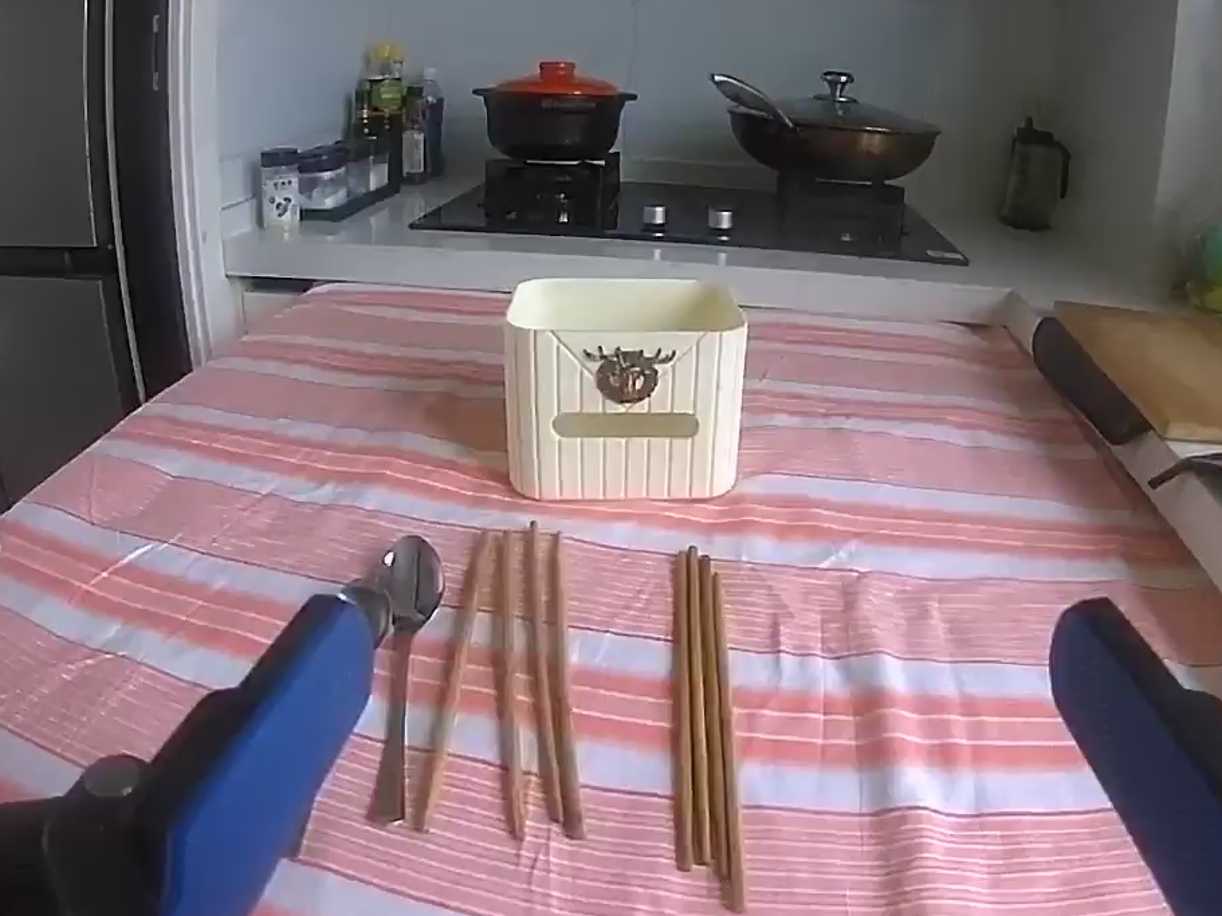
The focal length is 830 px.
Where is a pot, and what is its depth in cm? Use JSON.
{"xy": [829, 133], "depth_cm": 108.2}
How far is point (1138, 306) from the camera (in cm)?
93.0
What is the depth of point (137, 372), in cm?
98.4
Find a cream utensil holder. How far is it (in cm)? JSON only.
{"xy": [621, 376], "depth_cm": 53.6}
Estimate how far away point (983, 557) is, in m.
0.523
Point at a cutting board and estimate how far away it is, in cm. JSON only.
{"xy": [1187, 369], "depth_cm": 66.6}
